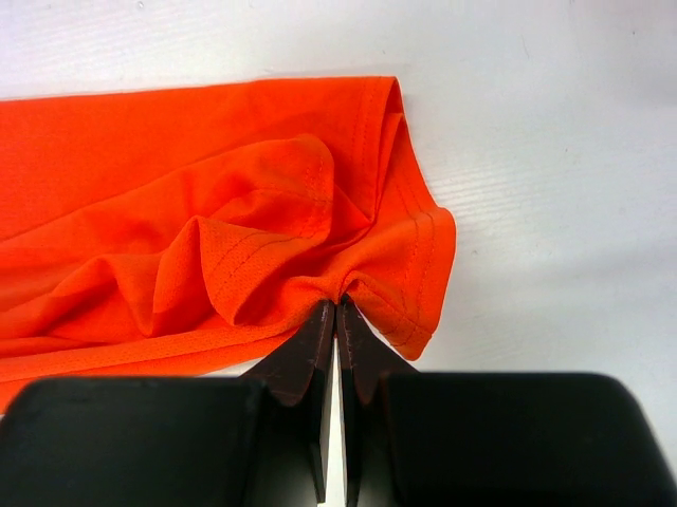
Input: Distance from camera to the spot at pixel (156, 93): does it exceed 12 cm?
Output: yes
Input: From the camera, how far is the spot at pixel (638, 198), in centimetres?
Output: 24.9 cm
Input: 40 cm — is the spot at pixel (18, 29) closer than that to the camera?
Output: yes
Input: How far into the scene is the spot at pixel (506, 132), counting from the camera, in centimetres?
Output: 24.7 cm
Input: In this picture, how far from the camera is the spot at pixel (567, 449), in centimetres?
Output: 3.0 cm
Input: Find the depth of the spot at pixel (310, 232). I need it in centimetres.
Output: 21.1 cm
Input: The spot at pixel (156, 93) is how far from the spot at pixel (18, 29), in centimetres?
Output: 9.0 cm
